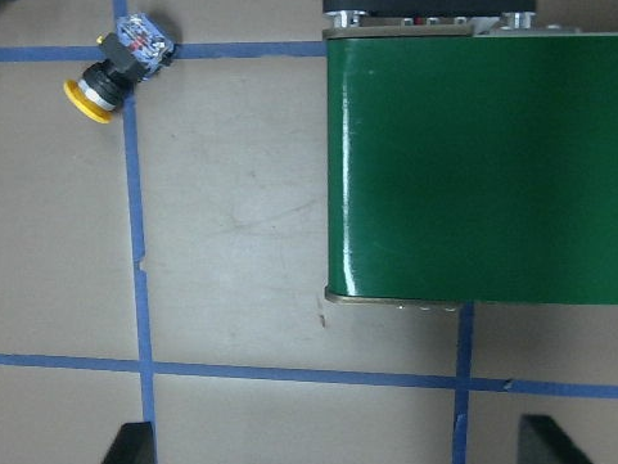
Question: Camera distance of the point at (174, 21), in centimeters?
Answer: 40.1 centimeters

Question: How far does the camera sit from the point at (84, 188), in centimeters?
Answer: 43.5 centimeters

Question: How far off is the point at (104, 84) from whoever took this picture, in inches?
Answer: 15.2 inches

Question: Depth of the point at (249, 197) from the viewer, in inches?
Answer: 16.7 inches

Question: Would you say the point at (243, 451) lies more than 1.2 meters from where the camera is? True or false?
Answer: False

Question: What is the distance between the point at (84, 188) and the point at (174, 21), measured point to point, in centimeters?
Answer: 13.8 centimeters

